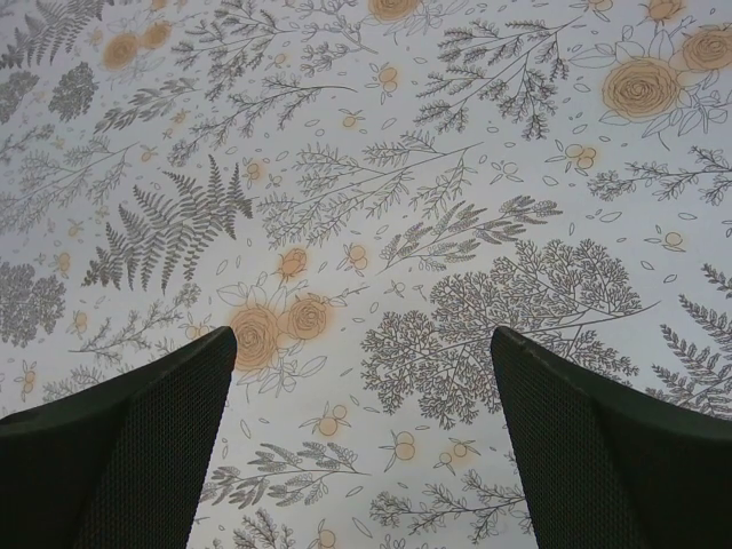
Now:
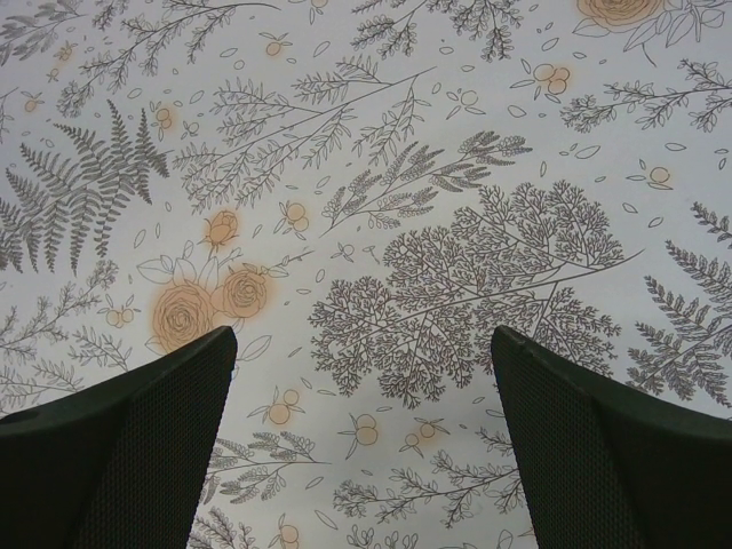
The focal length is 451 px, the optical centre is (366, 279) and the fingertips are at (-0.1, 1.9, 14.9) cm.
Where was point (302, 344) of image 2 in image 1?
[353, 366]
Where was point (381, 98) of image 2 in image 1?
[436, 165]
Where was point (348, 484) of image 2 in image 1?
[384, 495]
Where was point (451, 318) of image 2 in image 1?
[486, 351]
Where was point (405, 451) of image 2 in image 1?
[439, 467]
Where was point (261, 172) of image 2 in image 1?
[330, 218]
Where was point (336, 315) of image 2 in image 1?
[385, 342]
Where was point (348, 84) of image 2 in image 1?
[409, 152]
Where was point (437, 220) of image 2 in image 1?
[478, 266]
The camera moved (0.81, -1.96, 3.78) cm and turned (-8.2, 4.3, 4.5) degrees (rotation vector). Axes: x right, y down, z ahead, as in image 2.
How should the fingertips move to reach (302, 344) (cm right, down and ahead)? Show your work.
In image 1: (353, 366)
Lens distortion: small
Corrected for the turn = (353, 366) rotated by (8.2, -4.3, -4.5) degrees = (324, 303)
Shift in y = 303 - 344 = -41 px
Pixels from centre = 303 - 279 = 24 px
Depth = (focal length · move down - pixels from centre · move ahead) / shift = (451 · (-1.96) - 24 · 3.78) / (-41) = (-883.96 - 90.72) / (-41) = -974.68 / (-41) = 23.8 cm
Right of the camera = (x - centre x) · depth / focal length = (302 - 366) · 23.8 / 451 = -3.4 cm
Down from the camera = (y - centre y) · depth / focal length = (344 - 279) · 23.8 / 451 = 3.4 cm
Offset = (right, down, depth) - fingertips = (-3.4, 3.4, 23.8) - (-0.1, 1.9, 14.9) = (-3.3, 1.5, 8.9) cm
Would the fingertips close on that exact spot? no
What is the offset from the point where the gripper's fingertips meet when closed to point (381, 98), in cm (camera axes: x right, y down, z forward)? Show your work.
In image 1: (436, 165)
Lens distortion: small
Corrected for the turn = (436, 165) rotated by (8.2, -4.3, -4.5) degrees = (392, 90)
Shift in x = 392 - 381 = 11 px
Pixels from centre = 392 - 366 = 26 px
Depth = (focal length · move right - pixels from centre · move ahead) / shift = (451 · 0.81 - 26 · 3.78) / 11 = (365.31 - 98.28) / 11 = 267.03 / 11 = 24.3 cm
Right of the camera = (x - centre x) · depth / focal length = (381 - 366) · 24.3 / 451 = 0.8 cm
Down from the camera = (y - centre y) · depth / focal length = (98 - 279) · 24.3 / 451 = -9.8 cm
Offset = (right, down, depth) - fingertips = (0.8, -9.8, 24.3) - (-0.1, 1.9, 14.9) = (0.9, -11.7, 9.4) cm
Would the fingertips close on that exact spot? no
